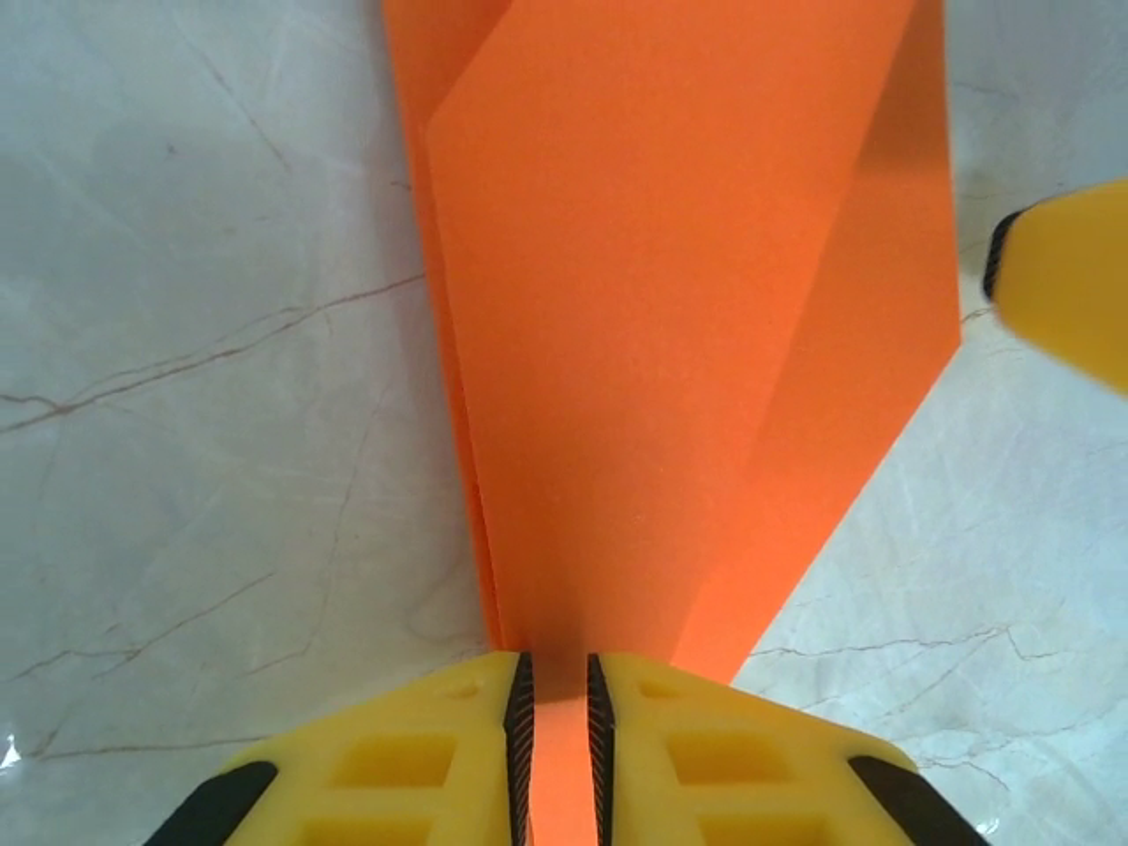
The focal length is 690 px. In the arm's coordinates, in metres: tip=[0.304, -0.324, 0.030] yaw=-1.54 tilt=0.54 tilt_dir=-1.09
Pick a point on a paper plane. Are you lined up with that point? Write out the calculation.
Paper plane: at (670, 318)
Where the gripper would land: (527, 652)
Gap right in the picture ≈ 0.023 m
Gap up in the picture ≈ 0.047 m
Picture right, in the arm's axes = (cos(yaw), sin(yaw)) = (cos(-1.54), sin(-1.54)) = (0.031, -1.000)
Picture up, in the arm's axes = (-sin(yaw), cos(yaw)) = (1.000, 0.031)
Move = gap right × picture right + gap up × picture up = 0.023 × (0.031, -1.000) + 0.047 × (1.000, 0.031) = (0.048, -0.022) m
New position = tip + move = (0.304, -0.324) + (0.048, -0.022) = (0.352, -0.346) m
Distance to move = √(0.048² + (-0.022)²) = 0.053 m
Lined up (within 0.02 m)? 0.053 ≥ 0.02, so no
